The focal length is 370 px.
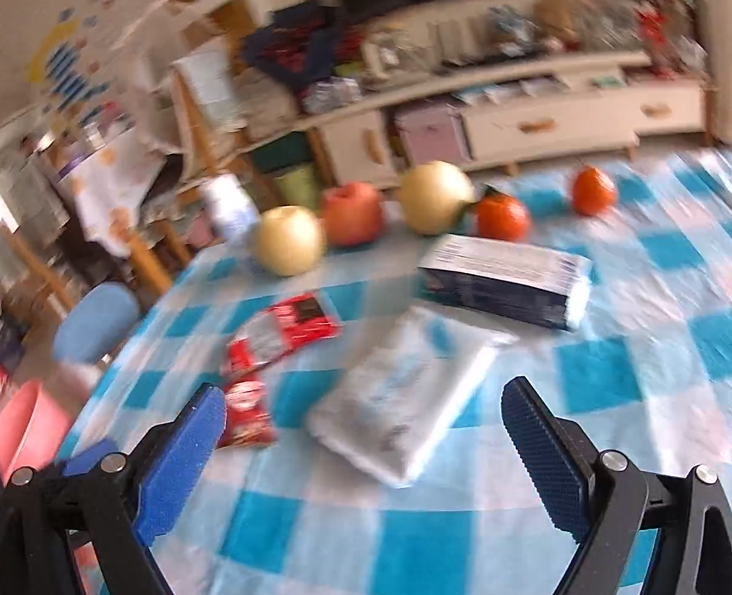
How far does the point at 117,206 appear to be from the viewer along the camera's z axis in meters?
1.189

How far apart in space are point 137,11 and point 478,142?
1.918 meters

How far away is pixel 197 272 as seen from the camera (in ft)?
1.833

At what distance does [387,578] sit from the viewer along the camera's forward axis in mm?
163

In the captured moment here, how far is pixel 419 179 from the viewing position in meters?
0.363

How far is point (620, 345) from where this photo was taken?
0.707 feet

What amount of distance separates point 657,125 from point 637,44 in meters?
0.341

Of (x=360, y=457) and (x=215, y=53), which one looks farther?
(x=215, y=53)

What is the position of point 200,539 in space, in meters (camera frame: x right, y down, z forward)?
(-0.120, 0.179, 0.208)

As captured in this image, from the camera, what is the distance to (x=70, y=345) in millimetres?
611

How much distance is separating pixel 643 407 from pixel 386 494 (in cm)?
17.2

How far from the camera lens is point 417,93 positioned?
120.4cm

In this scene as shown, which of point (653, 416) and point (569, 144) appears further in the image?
point (569, 144)

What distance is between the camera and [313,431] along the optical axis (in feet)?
0.818

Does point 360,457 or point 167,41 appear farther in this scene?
point 167,41

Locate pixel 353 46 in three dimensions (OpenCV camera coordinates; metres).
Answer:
(-0.051, -1.042, 1.283)

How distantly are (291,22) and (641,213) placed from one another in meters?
1.529

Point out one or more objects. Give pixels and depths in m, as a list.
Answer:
- dark blue box [507,288]: 0.260 m
- white packet [403,389]: 0.238 m
